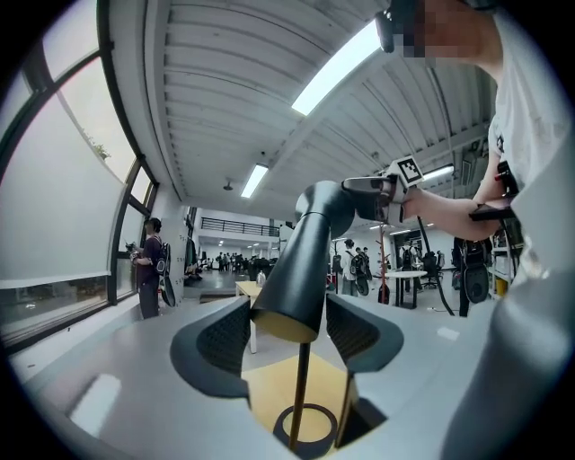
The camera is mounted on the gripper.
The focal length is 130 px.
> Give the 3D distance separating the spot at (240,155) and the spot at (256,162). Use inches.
12.8 inches
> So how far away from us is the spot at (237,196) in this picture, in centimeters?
371.3 centimeters
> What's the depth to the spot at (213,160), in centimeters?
221.5 centimeters
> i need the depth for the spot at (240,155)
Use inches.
85.9 inches
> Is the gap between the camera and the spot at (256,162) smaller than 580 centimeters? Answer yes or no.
yes
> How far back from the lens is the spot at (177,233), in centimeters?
225.7 centimeters
